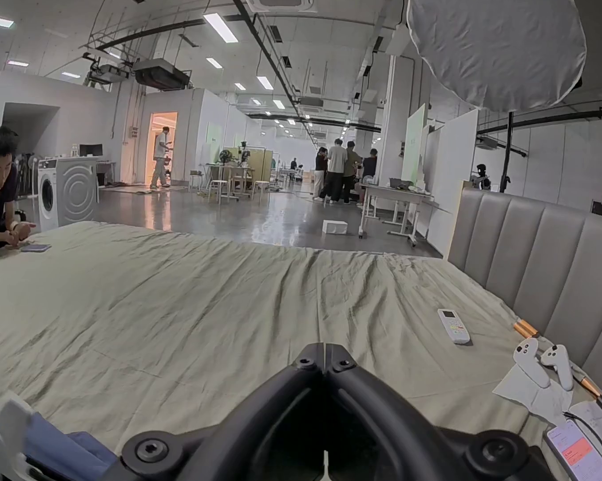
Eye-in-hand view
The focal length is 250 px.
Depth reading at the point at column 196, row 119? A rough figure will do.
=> 632 centimeters
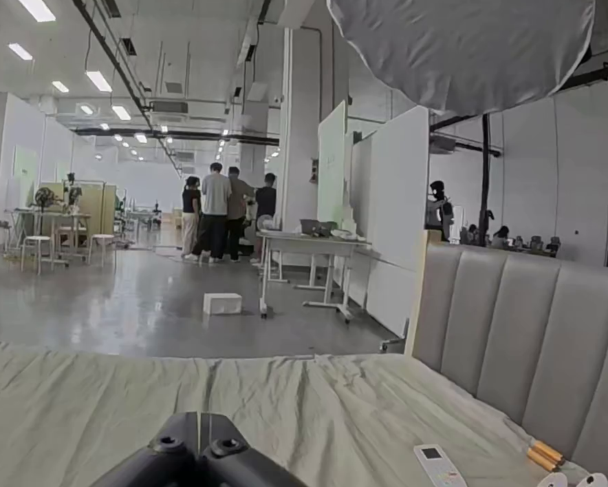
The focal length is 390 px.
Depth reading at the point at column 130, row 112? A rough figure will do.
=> 729 centimeters
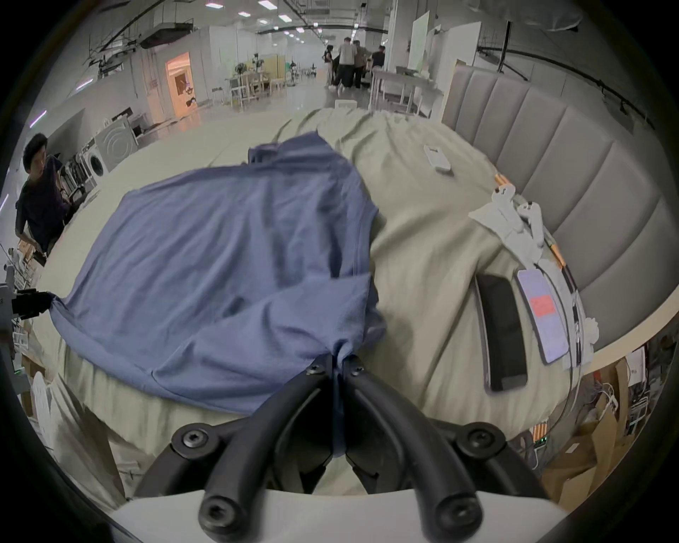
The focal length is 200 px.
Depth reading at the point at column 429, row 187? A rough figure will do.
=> 35 centimeters
